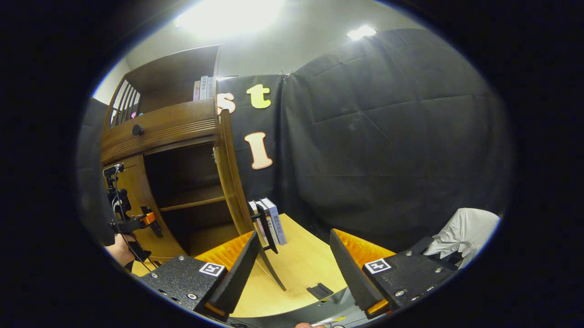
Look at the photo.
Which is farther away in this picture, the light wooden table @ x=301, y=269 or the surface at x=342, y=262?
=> light wooden table @ x=301, y=269
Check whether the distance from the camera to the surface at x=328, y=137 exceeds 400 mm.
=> yes
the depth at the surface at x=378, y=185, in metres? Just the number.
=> 0.606
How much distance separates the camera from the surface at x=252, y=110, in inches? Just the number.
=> 42.9
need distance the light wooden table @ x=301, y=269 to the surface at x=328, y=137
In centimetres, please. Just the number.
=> 77.3
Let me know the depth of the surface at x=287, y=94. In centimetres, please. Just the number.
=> 110.5
